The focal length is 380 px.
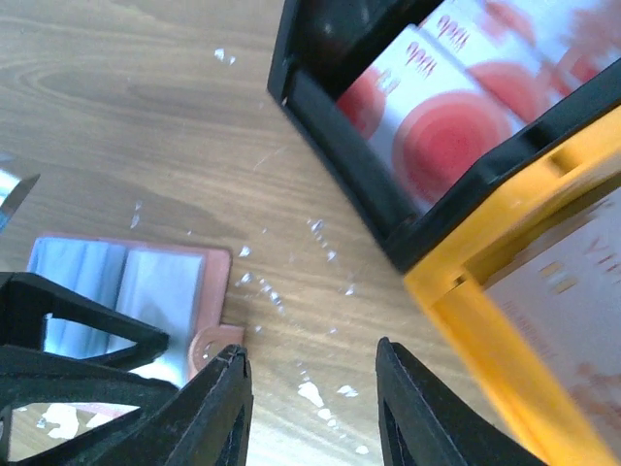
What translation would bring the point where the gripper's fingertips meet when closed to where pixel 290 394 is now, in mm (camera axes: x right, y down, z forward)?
(-11, 49, 98)

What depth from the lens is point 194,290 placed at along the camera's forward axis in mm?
222

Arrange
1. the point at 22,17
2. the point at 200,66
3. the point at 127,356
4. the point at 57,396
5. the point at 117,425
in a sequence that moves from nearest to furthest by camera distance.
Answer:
the point at 57,396, the point at 117,425, the point at 127,356, the point at 200,66, the point at 22,17

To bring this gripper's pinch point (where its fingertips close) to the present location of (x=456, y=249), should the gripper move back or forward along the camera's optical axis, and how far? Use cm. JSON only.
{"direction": "forward", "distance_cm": 3.4}

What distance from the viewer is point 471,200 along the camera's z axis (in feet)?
0.39

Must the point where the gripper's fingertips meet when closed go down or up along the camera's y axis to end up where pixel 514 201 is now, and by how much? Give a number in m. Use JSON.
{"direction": "up", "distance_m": 0.042}

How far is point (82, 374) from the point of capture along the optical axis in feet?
0.45

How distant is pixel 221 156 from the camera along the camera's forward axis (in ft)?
0.78

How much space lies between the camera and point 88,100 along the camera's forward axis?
284 millimetres

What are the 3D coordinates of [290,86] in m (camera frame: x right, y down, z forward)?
(-0.011, -0.073, 0.186)

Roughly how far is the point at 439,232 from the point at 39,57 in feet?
1.17

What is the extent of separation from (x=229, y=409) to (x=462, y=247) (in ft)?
0.29

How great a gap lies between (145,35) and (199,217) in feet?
0.51

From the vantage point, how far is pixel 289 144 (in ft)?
0.73

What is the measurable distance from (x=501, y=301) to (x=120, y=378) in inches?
6.30

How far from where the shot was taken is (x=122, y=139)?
10.42 inches

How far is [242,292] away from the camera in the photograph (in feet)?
0.70

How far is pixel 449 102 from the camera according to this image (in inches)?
7.04

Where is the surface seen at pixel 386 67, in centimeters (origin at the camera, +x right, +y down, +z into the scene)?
(3.9, -8.6, 19.5)

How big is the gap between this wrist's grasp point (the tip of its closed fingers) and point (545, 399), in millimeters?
84

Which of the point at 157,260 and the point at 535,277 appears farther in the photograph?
the point at 157,260

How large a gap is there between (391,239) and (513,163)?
5.7 cm

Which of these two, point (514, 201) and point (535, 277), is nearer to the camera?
point (514, 201)

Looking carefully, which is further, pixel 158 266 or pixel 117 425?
pixel 158 266

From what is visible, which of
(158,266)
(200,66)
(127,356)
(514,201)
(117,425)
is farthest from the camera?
(200,66)

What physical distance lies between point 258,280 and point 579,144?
15.8 centimetres

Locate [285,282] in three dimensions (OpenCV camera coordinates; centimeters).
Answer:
(-1.4, 2.6, 20.7)
